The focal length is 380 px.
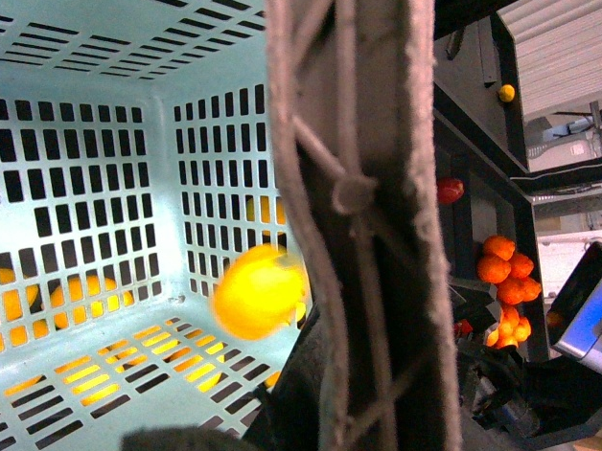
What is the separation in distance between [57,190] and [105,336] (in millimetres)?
124

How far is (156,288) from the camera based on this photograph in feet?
1.154

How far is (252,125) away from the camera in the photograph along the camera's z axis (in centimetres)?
28.2

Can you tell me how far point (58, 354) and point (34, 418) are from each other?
0.061m

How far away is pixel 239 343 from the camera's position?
1.034ft

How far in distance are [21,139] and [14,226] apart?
0.061m

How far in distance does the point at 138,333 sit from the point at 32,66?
0.699 feet

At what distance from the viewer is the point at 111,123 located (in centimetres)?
30.6

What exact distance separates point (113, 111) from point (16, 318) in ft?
0.563

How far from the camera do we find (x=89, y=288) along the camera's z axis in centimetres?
30.9

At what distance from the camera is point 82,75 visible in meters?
0.274

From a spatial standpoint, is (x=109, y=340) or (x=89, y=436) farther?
(x=109, y=340)

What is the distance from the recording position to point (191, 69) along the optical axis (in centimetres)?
28.2

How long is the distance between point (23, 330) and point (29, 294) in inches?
1.08

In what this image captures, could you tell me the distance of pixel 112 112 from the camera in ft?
1.002

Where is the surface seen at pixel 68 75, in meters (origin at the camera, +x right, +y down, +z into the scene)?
(-0.164, -0.106, 0.269)

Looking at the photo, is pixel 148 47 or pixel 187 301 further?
pixel 187 301

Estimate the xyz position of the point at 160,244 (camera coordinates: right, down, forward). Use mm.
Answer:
(-128, 18, 349)

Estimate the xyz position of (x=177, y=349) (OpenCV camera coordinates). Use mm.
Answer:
(-100, 101, 308)

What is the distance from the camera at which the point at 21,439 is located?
0.222 metres
